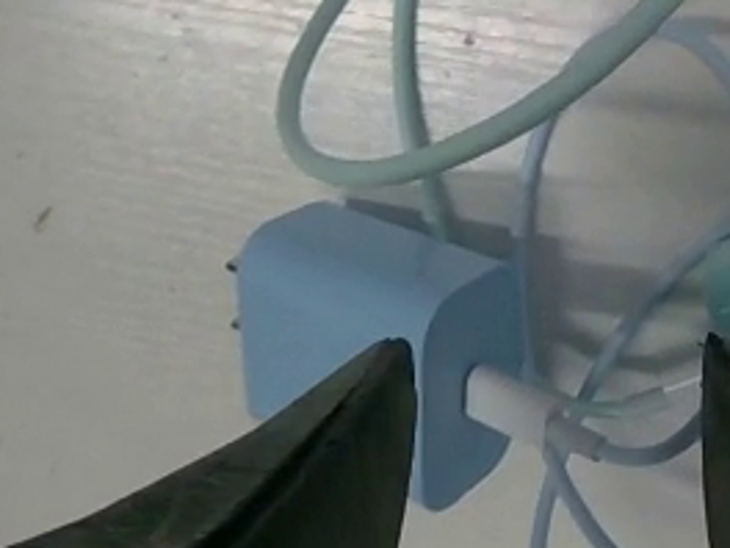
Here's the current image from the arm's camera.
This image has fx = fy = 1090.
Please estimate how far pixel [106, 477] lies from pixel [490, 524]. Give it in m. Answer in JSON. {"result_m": 0.091}
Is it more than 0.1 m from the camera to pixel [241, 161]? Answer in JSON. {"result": true}
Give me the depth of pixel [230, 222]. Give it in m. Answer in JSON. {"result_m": 0.224}
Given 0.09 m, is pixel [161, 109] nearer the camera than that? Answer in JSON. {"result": false}
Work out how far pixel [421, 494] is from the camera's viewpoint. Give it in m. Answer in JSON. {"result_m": 0.186}
